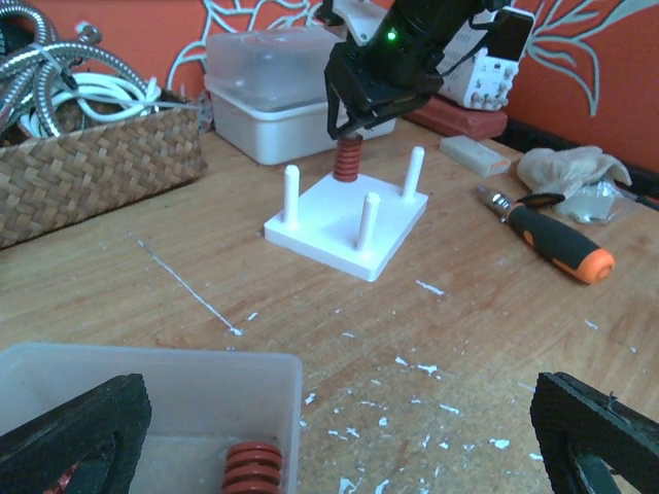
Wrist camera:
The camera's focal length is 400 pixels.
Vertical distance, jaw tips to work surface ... 0.156 metres
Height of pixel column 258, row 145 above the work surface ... 0.029 metres
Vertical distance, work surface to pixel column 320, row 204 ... 0.015 metres
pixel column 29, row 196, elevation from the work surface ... 0.046 metres
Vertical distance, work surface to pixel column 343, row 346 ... 0.000 metres
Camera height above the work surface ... 0.241 metres
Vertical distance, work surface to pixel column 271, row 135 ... 0.046 metres
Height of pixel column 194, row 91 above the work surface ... 0.045 metres
